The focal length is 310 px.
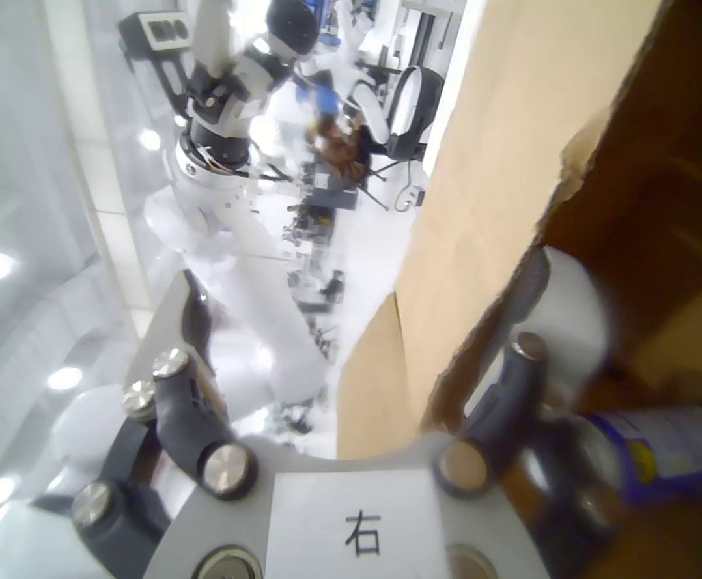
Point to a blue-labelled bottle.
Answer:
(672, 445)

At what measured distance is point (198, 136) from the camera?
0.27 metres

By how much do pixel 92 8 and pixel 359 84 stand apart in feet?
14.29

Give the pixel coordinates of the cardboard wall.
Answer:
(465, 240)

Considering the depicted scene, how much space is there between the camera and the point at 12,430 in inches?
169.99

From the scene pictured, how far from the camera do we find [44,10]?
327.4 centimetres

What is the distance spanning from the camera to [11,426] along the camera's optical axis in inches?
170.28

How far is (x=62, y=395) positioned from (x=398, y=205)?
6.09 metres

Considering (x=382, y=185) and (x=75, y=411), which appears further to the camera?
(x=382, y=185)

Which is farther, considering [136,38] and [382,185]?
[382,185]

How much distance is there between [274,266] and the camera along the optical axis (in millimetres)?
451

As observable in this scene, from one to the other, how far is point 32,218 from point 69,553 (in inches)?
223.95

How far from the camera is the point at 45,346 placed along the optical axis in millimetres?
4738

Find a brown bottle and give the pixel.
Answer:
[562, 497]

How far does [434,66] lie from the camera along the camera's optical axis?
2422 mm

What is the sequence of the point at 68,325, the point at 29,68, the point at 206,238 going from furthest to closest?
the point at 68,325
the point at 29,68
the point at 206,238

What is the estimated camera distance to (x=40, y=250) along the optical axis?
4287mm

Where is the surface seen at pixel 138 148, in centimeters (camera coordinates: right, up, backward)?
(-365.5, 238.8, -505.0)

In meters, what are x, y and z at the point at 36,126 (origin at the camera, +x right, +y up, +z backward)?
(-4.190, 2.140, -3.721)

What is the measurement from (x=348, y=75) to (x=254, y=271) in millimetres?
2195
